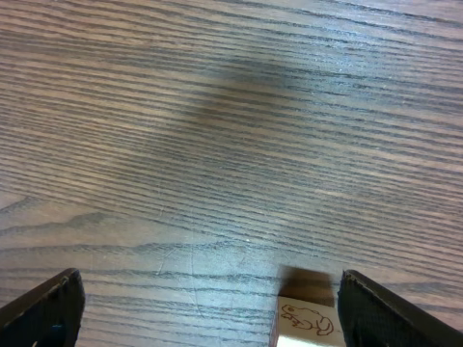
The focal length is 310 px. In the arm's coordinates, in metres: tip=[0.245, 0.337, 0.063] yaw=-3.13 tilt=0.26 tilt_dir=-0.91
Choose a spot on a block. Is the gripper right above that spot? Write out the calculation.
Block: at (307, 326)
Where the gripper would land: (231, 210)
Error right in the image ~ 0.038 m
Error up in the image ~ -0.046 m
Image right, in the arm's axes = (cos(yaw), sin(yaw)) = (cos(-3.13), sin(-3.13)) = (-1.000, -0.012)
Image up, in the arm's axes = (-sin(yaw), cos(yaw)) = (0.012, -1.000)
Move = error right * image right + error up * image up = 0.038 * (-1.000, -0.012) + (-0.046) * (0.012, -1.000) = (-0.039, 0.046) m
Target = tip + move = (0.245, 0.337) + (-0.039, 0.046) = (0.206, 0.383) m
Length of the move = sqrt((-0.039)**2 + 0.046**2) = 0.060 m
Lined up (within 0.02 m)? 0.060 >= 0.02, so no
